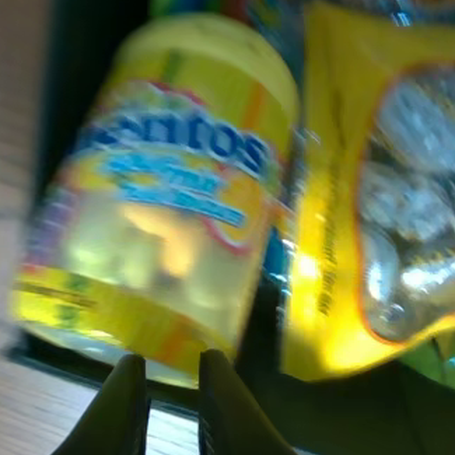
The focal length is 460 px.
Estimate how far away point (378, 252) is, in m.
0.120
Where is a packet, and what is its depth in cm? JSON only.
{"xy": [136, 283], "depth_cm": 9.8}
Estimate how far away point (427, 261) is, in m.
0.118
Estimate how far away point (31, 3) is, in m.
0.181
